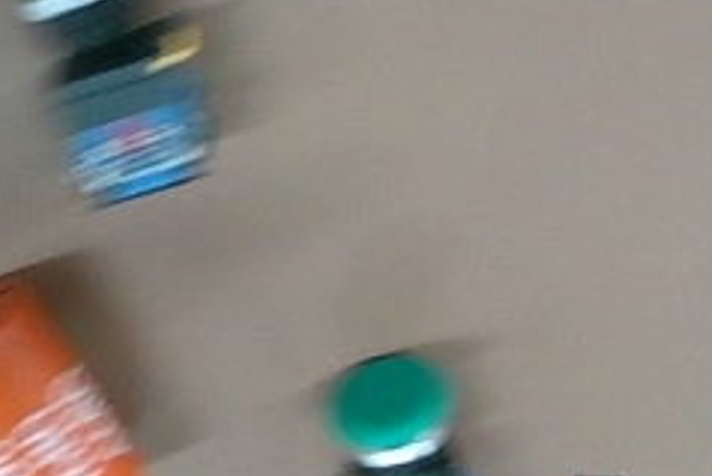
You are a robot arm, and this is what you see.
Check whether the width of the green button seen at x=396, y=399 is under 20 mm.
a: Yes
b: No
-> b
